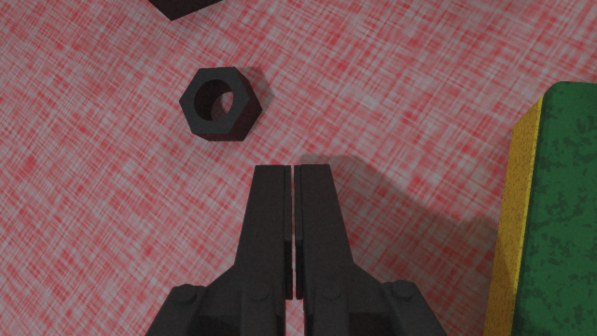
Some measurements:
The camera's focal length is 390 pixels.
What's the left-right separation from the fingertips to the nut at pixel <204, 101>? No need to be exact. 3 cm to the left
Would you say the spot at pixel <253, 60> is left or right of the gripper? left
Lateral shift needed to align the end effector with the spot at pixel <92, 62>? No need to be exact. 9 cm to the left
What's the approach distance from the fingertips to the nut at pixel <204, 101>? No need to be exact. 4 cm
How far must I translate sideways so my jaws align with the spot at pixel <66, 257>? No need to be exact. 10 cm to the left
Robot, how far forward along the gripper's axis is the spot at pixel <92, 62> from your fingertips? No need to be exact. 8 cm
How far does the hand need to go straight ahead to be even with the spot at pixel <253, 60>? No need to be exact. 5 cm
